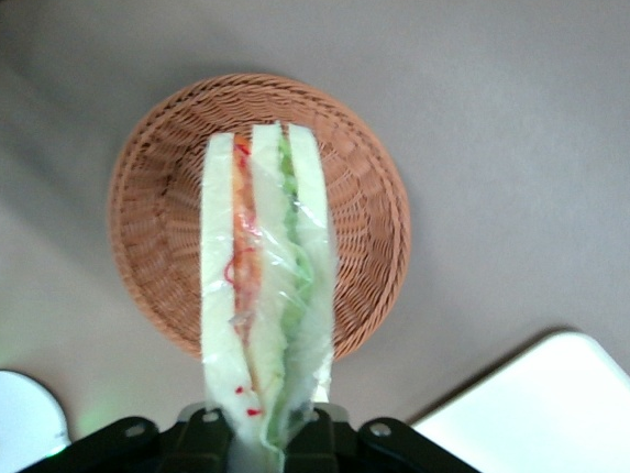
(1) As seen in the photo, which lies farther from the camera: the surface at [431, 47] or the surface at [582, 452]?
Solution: surface at [582, 452]
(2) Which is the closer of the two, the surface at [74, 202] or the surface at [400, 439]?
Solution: surface at [400, 439]
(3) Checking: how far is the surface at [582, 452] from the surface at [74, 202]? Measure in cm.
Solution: 63.6
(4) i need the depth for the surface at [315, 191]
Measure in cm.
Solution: 15.6
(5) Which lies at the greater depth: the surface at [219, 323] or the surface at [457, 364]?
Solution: surface at [457, 364]
